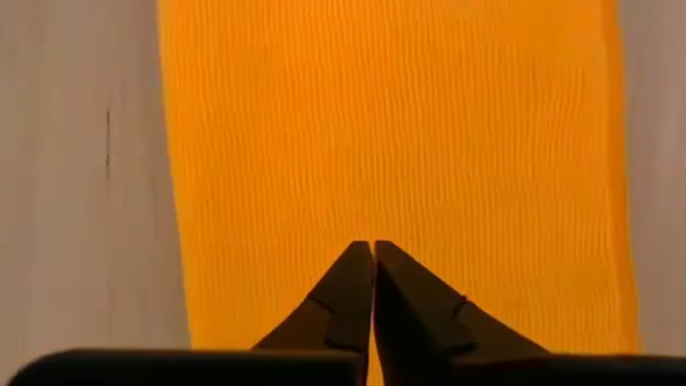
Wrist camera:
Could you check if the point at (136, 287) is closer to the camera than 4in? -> No
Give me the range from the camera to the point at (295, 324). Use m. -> 0.065m
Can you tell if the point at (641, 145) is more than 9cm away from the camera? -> Yes
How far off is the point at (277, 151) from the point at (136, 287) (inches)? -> 2.8in
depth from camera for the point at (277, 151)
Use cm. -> 15.7cm
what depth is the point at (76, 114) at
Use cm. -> 16.2cm
